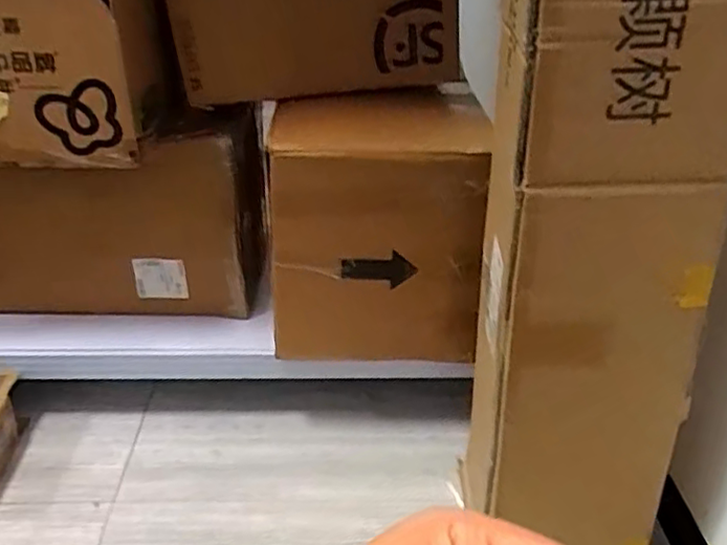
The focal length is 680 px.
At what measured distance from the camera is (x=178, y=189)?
1.036 meters

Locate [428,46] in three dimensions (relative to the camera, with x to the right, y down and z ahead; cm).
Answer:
(9.3, -32.2, 96.7)

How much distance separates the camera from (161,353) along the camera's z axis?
1.049 m

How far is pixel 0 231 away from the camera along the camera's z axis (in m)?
1.109

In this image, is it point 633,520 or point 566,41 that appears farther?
point 633,520

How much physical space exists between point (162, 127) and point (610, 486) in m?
0.783

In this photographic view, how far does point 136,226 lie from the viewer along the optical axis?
1.097 meters

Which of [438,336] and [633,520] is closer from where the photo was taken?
[633,520]

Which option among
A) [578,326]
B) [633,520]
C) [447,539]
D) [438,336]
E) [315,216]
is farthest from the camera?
[438,336]

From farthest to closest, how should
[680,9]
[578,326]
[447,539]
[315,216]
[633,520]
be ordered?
[315,216]
[633,520]
[578,326]
[680,9]
[447,539]

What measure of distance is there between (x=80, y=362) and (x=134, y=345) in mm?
87

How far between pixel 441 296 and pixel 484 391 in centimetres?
14.7

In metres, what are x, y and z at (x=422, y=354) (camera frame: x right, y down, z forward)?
(0.089, 0.124, 1.022)

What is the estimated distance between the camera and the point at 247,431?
1.094 m

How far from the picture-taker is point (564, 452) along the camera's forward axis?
76.9cm

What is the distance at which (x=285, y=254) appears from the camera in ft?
3.161

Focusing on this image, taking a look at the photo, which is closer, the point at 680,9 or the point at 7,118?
the point at 680,9

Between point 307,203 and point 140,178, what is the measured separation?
30.0 cm

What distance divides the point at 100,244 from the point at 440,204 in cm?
59.8

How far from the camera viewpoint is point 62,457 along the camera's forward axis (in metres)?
1.022

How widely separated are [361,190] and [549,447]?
38.4cm

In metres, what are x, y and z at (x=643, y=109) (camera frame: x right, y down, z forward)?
(0.235, -0.137, 0.568)

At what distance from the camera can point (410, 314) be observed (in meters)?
0.987
